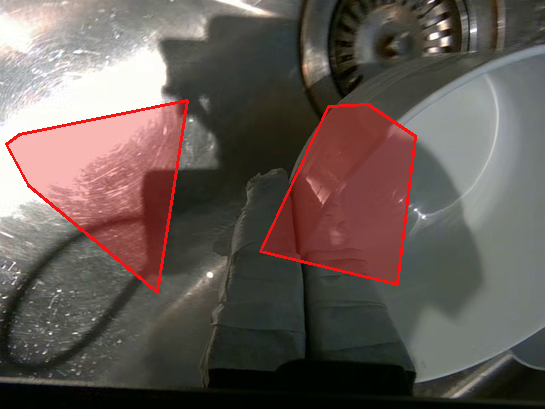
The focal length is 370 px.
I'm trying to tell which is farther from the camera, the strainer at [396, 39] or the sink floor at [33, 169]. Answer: the strainer
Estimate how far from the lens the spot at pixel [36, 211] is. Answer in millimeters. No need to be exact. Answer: 167 millimetres
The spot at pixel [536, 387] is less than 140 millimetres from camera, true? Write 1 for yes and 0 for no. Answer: 0
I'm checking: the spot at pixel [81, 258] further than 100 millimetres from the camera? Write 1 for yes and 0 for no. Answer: 1
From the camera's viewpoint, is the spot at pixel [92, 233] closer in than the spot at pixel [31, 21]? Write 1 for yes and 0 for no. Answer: 0
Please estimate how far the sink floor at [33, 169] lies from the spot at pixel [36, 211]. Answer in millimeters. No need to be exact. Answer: 20 millimetres
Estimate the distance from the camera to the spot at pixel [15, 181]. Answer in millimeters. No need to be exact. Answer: 160 millimetres
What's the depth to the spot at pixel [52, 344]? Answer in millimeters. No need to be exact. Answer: 199 millimetres
